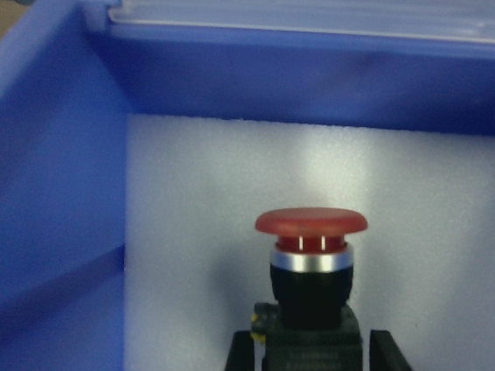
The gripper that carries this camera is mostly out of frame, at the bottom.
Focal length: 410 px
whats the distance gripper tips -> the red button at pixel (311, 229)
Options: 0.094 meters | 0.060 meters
0.060 meters
